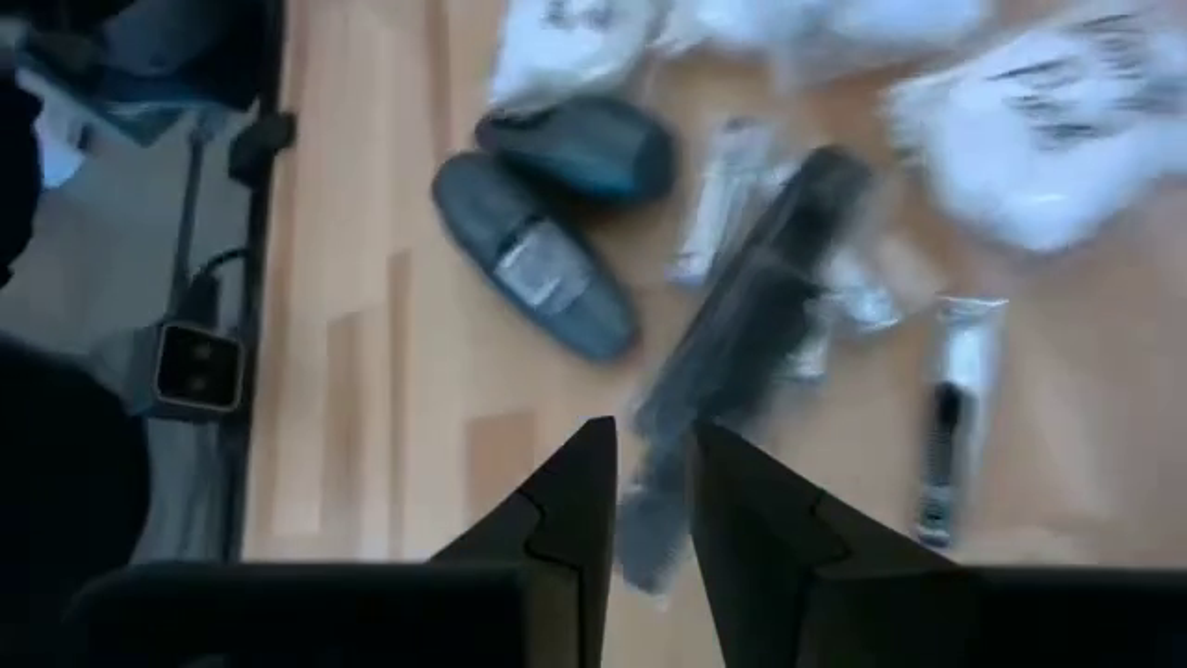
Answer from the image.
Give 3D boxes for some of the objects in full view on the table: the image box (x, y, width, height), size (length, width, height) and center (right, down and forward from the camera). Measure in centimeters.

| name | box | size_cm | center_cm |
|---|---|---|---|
| dark gray computer mouse | [475, 96, 202, 108] | [9.6, 3.7, 4.3] | [-0.9, -7.5, 26.0] |
| dark gray computer mouse | [432, 152, 206, 210] | [10.3, 3.7, 4.3] | [-2.2, -3.0, 25.1] |

